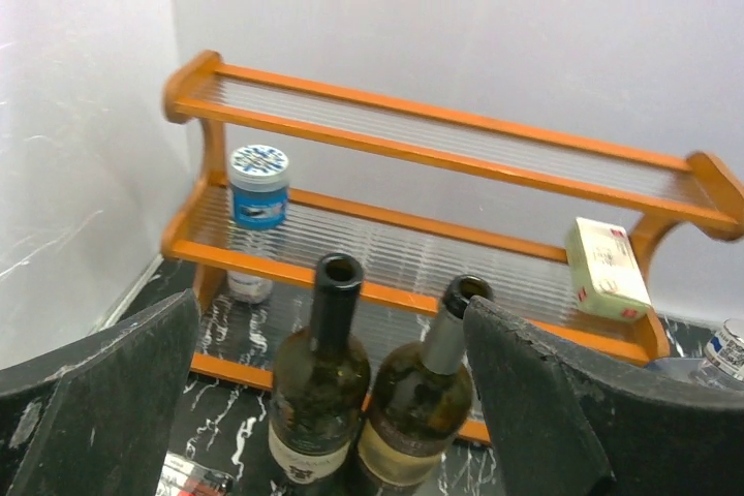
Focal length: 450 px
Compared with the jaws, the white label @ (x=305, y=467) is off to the left.
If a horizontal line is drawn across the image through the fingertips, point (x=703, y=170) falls above it.
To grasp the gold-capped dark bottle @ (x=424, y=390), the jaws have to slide right.
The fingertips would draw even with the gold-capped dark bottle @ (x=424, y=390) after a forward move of 41 millimeters.
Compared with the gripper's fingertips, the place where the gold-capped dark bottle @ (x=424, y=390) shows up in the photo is lower.
